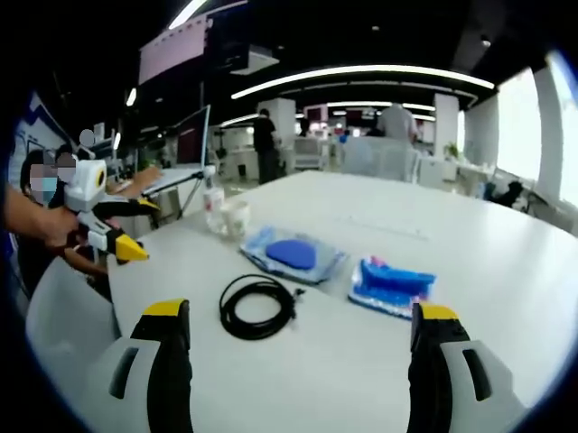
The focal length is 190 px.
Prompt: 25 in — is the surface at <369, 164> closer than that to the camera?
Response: No

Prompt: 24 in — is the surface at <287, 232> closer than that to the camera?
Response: Yes

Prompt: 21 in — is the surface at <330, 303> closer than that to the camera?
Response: Yes

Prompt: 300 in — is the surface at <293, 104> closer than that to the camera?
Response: Yes

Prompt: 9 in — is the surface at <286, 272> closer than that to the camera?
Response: No

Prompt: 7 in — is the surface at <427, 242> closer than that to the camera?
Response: No

